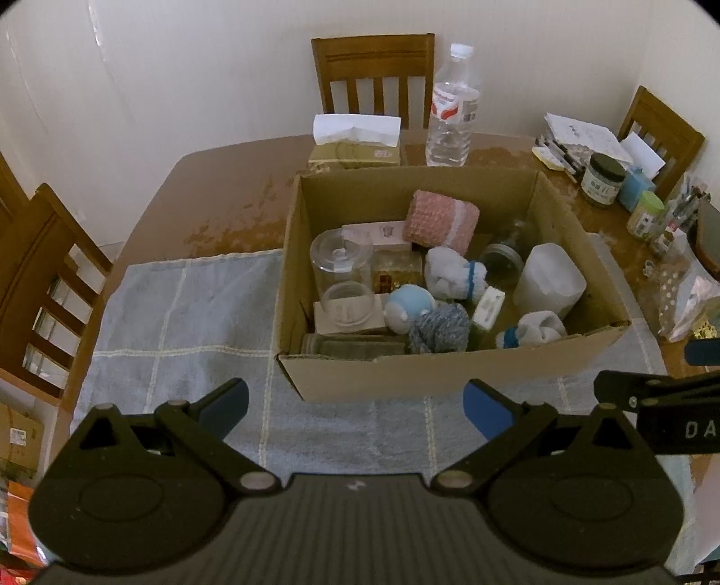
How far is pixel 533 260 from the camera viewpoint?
29.0 centimetres

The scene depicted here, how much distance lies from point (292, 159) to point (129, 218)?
1290mm

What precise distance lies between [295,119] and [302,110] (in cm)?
4.6

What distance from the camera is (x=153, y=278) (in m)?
0.408

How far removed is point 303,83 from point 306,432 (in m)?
1.087

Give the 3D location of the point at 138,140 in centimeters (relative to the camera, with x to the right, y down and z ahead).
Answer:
(-87.9, -65.4, 102.3)

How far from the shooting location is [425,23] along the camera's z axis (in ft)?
2.518

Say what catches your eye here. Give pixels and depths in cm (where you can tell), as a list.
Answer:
- grey yarn ball (443,329): 25.5 cm
- water bottle (452,108)
- pink knitted roll (443,221): 35.2 cm
- open cardboard box (405,374): 23.8 cm
- white plastic container (549,279): 27.3 cm
- grey checked cloth (180,315): 36.8 cm

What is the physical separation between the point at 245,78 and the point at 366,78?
1.339ft

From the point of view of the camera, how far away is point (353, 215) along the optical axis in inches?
15.21

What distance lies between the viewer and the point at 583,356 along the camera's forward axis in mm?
248

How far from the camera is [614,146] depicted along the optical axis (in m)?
0.794

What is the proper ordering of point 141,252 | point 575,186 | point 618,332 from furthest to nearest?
point 575,186
point 141,252
point 618,332

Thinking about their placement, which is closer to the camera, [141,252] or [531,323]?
[531,323]

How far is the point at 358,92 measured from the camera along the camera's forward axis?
3.117 ft

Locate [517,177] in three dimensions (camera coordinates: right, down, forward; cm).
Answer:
(18.8, -14.6, 34.1)

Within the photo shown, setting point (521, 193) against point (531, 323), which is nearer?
point (531, 323)

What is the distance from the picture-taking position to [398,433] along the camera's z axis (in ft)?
0.931
